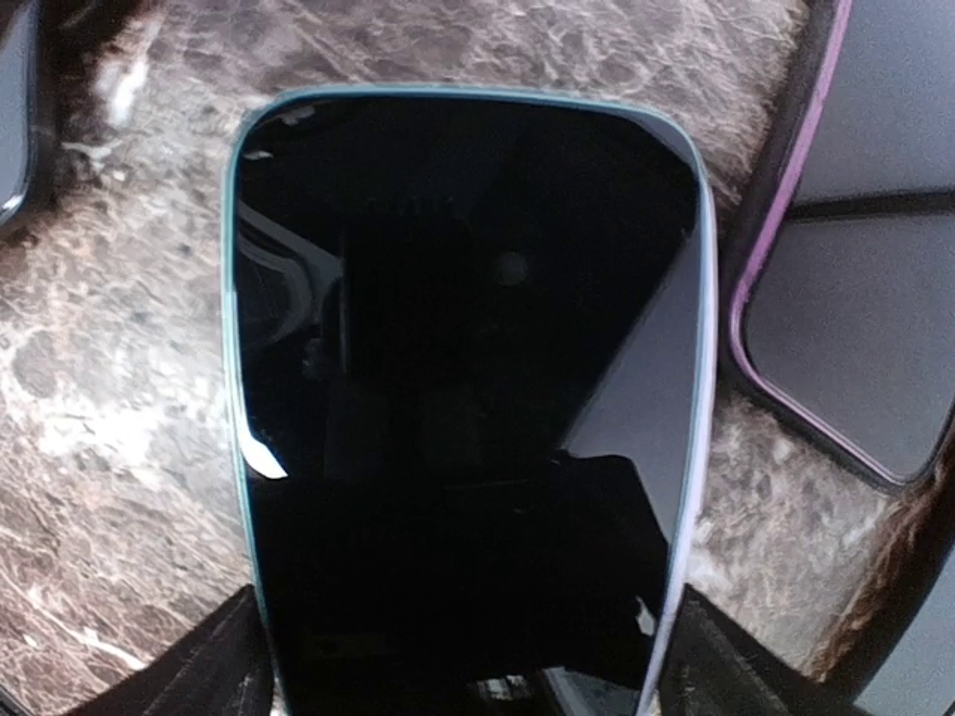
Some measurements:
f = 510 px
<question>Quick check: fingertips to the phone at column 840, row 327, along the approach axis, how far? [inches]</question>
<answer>Roughly 0.4 inches</answer>
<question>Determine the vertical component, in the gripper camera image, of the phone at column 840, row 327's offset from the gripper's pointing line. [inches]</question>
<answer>2.3 inches up</answer>
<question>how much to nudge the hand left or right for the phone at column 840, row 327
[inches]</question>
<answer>2.7 inches right</answer>
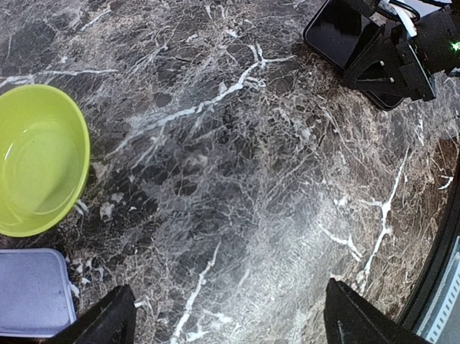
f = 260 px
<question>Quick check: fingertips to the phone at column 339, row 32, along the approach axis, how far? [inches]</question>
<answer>Roughly 9.7 inches</answer>
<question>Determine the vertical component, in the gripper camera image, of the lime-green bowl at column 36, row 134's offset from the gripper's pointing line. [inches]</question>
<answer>1.3 inches up</answer>
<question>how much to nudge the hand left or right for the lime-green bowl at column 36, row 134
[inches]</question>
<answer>6.5 inches left</answer>
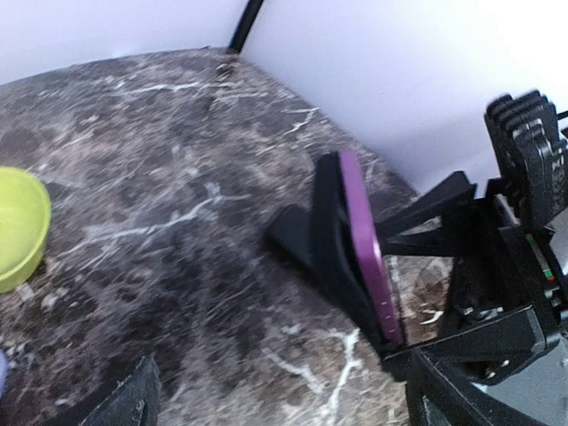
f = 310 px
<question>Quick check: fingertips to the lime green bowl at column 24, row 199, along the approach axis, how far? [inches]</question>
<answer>Roughly 5.1 inches</answer>
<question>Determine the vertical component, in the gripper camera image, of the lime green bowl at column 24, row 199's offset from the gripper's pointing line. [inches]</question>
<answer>0.6 inches up</answer>
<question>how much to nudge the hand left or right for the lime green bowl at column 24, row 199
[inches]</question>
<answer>8.9 inches left</answer>
